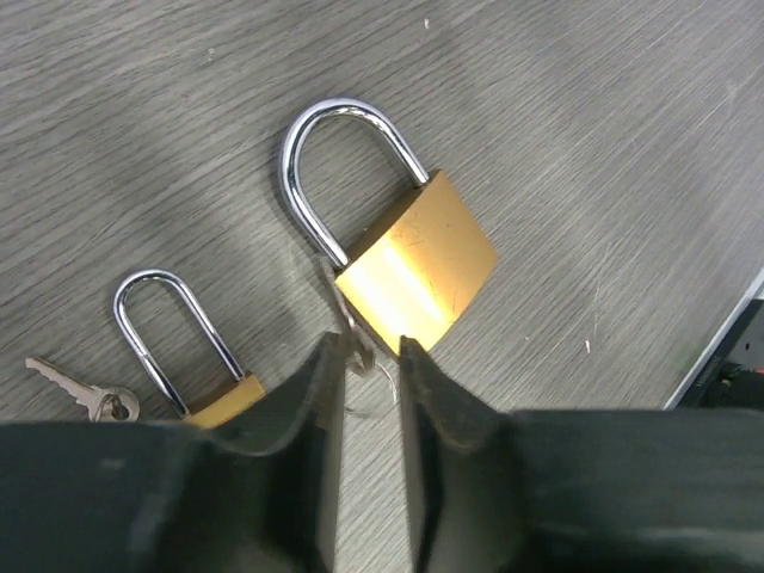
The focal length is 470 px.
how much further forward from the gripper tips to the small silver key at 344,324
Report lengths in cm.
Answer:
2.8
is the small brass padlock at 183,349 left of the jaws
Answer:
Yes.
how much do we shift the wrist sideways to center the fingers on the small silver key at 344,324
Report lengths in cm.
Answer:
left 1.2
How far does the small brass padlock at 183,349 lie from the point of view of this shot (cm)?
Answer:
15.6
